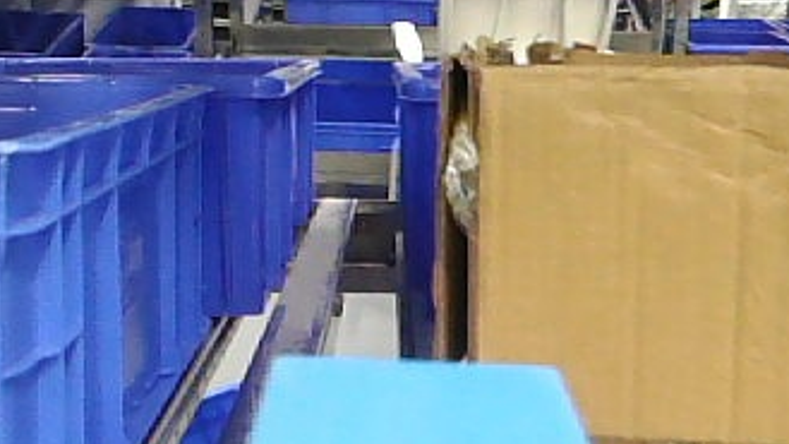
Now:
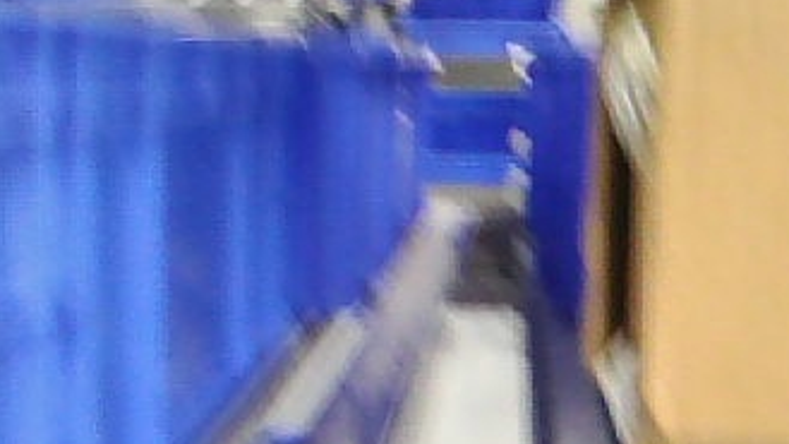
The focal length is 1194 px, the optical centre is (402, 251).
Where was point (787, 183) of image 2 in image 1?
[568, 252]
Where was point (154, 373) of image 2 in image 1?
[116, 385]
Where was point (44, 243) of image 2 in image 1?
[54, 310]
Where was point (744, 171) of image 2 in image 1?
[539, 244]
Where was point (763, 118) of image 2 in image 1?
[551, 208]
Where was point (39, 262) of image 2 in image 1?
[52, 324]
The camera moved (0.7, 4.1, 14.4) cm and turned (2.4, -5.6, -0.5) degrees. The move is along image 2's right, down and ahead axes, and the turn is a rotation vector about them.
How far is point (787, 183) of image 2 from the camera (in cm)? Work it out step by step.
Match in image 1: (568, 252)
Lens distortion: small
With the camera's turn undone = (568, 252) rotated by (-2.4, 5.6, 0.5) degrees = (689, 305)
Shift in y = 305 - 183 = 122 px
Pixels from centre = 305 - 251 = 54 px
Depth = (focal length · move down - pixels from centre · move ahead) / shift = (1194 · 4.1 - 54 · 14.4) / 122 = (4895.4 - 777.6) / 122 = 4117.8 / 122 = 33.8 cm
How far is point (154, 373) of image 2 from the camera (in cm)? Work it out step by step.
Match in image 1: (116, 385)
Lens distortion: small
With the camera's turn undone = (116, 385) rotated by (-2.4, 5.6, 0.5) degrees = (234, 431)
Shift in x = 234 - 154 = 80 px
Pixels from centre = 234 - 402 = -168 px
Depth = (focal length · move right - pixels from centre · move ahead) / shift = (1194 · 0.7 - (-168) · 14.4) / 80 = (835.8 - (-2419.2)) / 80 = 3255 / 80 = 40.7 cm
